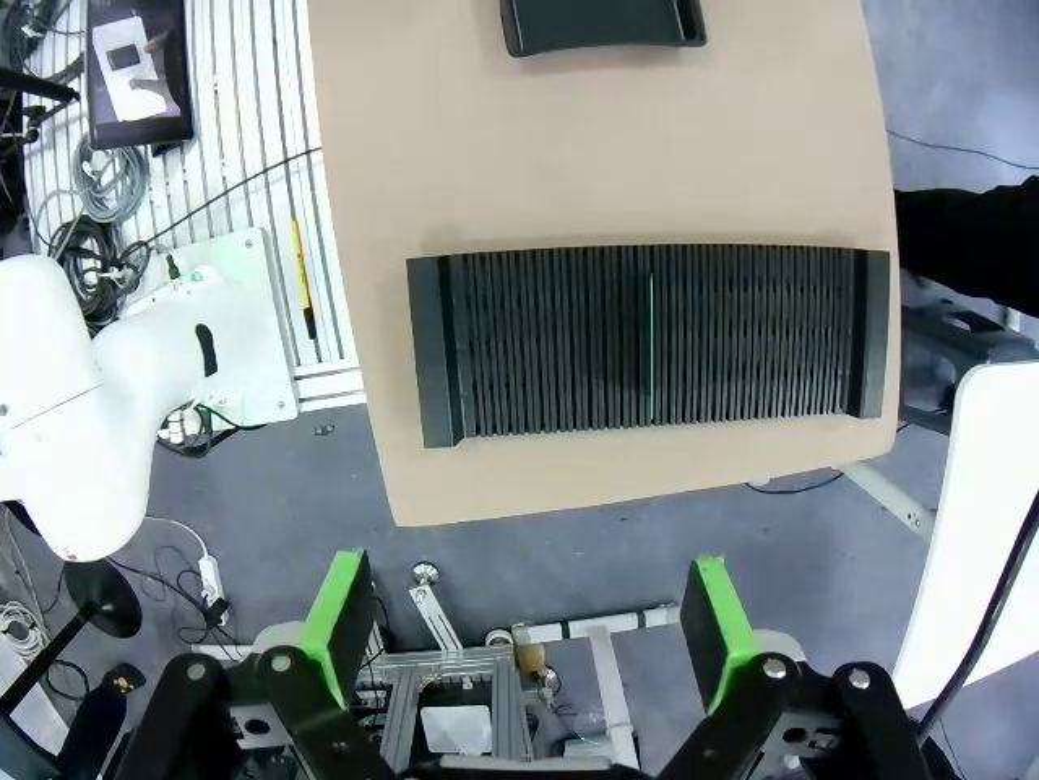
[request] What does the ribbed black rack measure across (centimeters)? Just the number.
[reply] 18
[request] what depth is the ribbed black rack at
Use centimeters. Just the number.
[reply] 55
